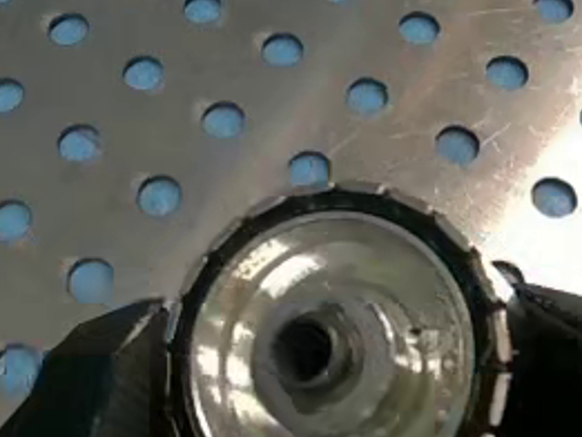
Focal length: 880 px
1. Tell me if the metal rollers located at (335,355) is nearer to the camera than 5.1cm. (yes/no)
no
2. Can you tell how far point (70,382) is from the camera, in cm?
8.3cm
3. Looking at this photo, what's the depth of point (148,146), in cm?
13.2cm
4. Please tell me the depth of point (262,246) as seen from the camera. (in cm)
10.1cm
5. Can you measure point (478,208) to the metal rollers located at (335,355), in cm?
3.9cm
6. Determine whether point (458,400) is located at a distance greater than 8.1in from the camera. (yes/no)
no
